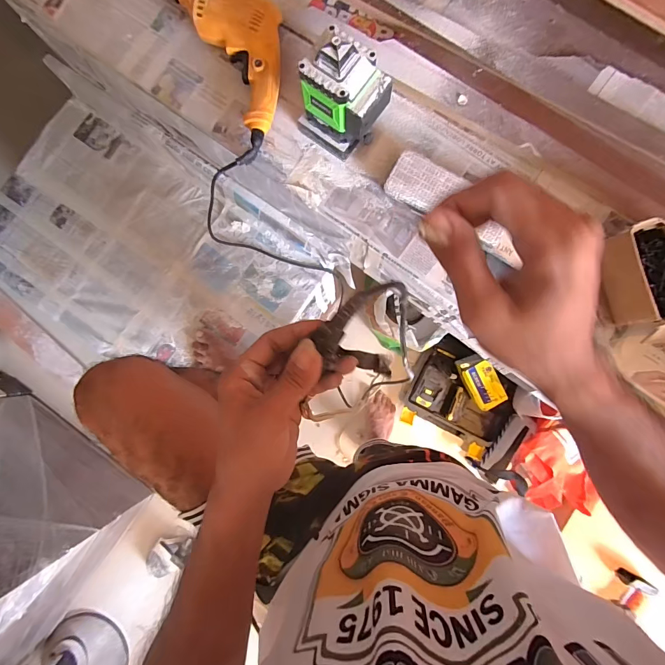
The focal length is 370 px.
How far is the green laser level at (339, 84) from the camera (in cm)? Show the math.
Endpoints: (370, 50), (307, 137)
True span ~ 15.1 cm
Apparent span = sqrt((370 - 307)**2 + (137 - 50)**2) = 107 px
Distance = focal length * true span / apparent span = 370 * 15.1 / 107 = 52.2 cm
